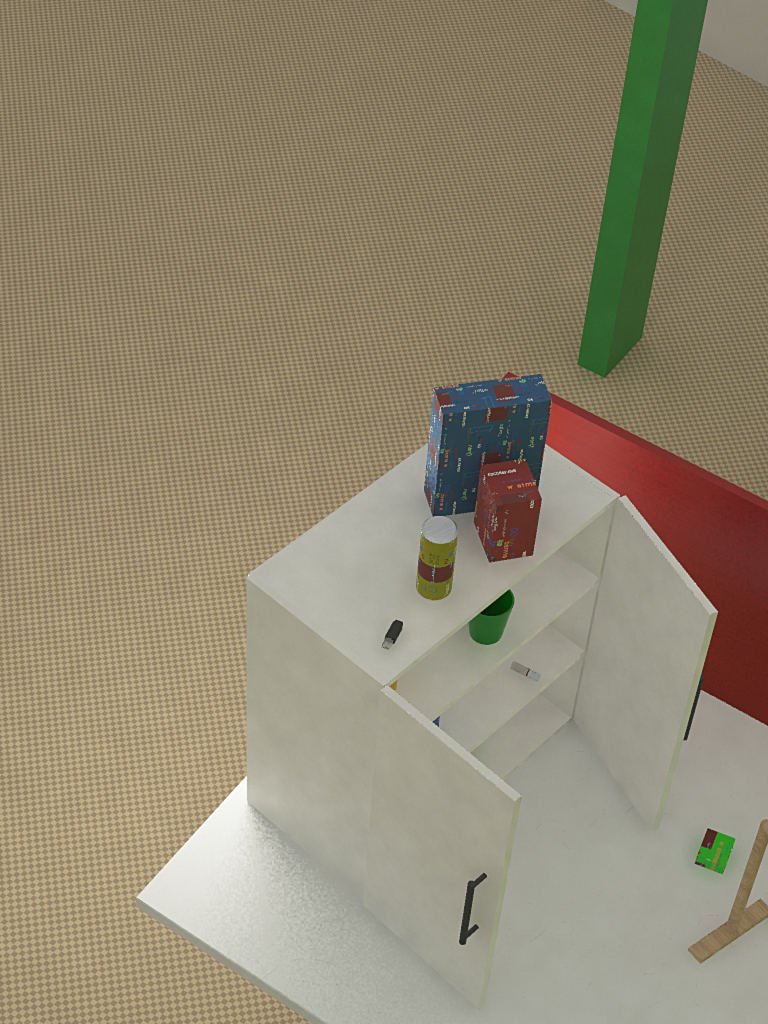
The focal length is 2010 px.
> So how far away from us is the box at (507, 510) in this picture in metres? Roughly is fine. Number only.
2.9
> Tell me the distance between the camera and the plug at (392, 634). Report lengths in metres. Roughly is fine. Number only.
2.9
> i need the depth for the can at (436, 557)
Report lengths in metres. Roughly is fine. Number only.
2.9
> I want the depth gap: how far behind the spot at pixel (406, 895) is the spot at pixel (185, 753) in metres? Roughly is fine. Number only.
1.1
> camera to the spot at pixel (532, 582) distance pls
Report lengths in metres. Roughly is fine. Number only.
3.2
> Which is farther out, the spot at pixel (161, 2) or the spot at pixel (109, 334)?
spot at pixel (161, 2)
